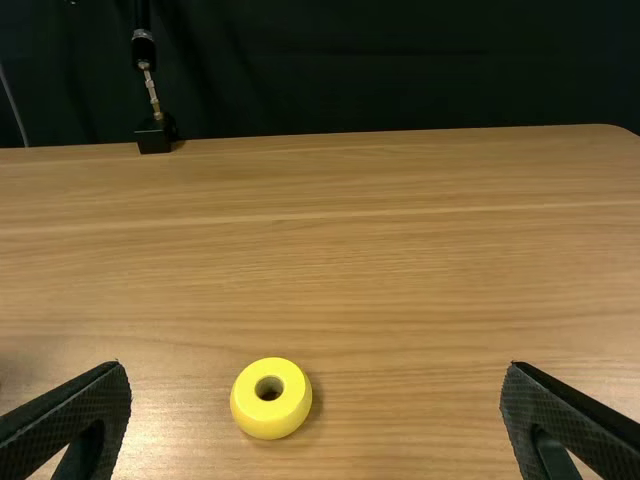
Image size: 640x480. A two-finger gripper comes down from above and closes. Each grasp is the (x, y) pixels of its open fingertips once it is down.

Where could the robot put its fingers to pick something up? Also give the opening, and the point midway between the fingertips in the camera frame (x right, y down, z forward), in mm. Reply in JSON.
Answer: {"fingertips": [[216, 418], [328, 391]], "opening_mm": 70, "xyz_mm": [-25, 101, 239]}

